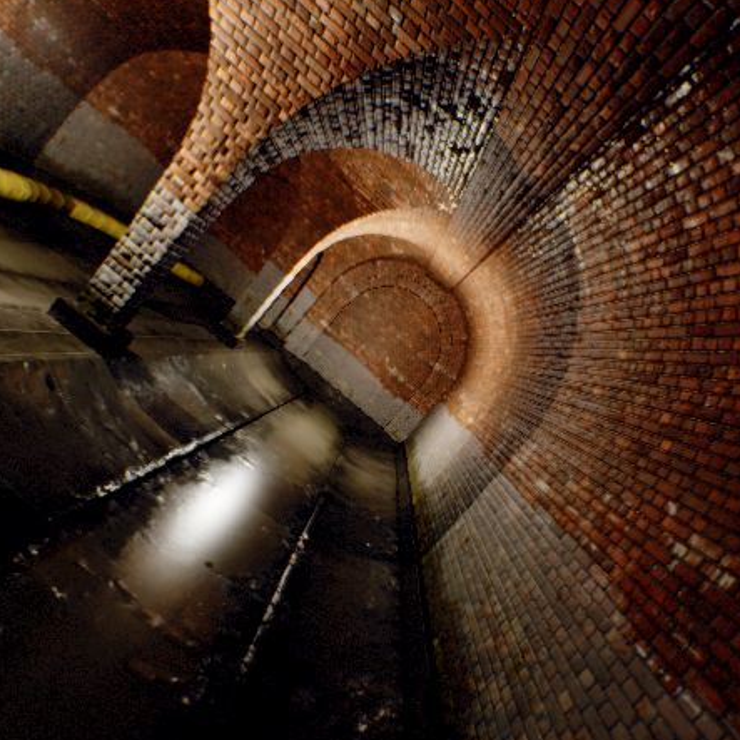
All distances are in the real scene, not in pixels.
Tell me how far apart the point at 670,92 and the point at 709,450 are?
2.20m

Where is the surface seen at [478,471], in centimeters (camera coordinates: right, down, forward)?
(157, 149, 748)

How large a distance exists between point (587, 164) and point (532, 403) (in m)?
3.41

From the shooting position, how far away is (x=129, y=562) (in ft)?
13.5

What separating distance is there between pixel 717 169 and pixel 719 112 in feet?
1.08

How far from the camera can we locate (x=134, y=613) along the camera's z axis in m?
3.66

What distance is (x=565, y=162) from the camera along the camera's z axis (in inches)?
187

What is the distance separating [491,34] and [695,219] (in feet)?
6.60

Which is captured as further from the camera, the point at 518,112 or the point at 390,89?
the point at 390,89

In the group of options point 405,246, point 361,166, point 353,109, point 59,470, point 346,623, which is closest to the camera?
point 59,470

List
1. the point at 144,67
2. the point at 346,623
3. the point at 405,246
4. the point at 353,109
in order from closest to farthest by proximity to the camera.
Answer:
the point at 346,623 → the point at 353,109 → the point at 144,67 → the point at 405,246

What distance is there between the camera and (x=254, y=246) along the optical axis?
16.4m

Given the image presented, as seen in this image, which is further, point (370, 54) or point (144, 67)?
point (144, 67)

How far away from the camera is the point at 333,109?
574 centimetres

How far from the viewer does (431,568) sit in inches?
247

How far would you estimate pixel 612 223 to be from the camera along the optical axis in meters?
4.83

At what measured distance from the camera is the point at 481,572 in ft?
16.5

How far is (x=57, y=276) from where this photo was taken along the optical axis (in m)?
8.90

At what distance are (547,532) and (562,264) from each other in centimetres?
332

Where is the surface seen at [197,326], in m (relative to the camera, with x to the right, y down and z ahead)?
(-3.25, -0.76, 10.53)

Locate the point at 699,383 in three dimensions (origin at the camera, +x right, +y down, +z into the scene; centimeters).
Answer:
(227, 10, 358)

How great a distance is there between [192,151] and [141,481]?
133 inches

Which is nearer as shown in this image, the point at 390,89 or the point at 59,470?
the point at 59,470
